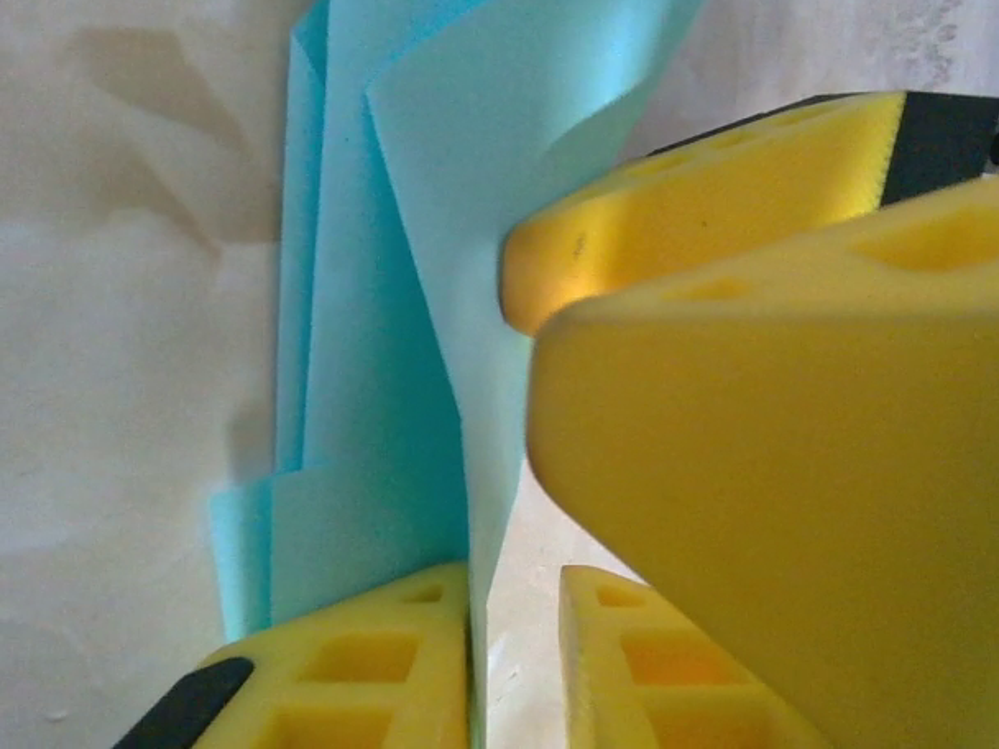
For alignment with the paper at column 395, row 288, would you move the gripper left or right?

left

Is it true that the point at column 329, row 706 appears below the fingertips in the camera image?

yes

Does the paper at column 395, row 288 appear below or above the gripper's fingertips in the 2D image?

above

